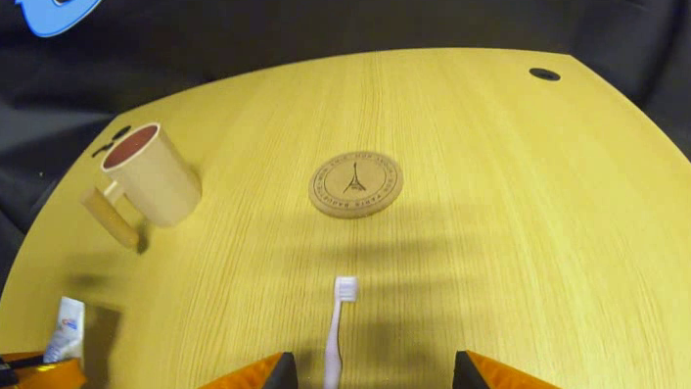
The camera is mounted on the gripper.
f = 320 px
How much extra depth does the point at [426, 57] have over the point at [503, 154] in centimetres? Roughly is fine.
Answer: 22 centimetres
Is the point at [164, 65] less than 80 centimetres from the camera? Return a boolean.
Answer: true
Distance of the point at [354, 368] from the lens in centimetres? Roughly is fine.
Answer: 18 centimetres
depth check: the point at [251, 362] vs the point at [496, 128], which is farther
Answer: the point at [496, 128]
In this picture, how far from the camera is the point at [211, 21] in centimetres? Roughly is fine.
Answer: 46 centimetres
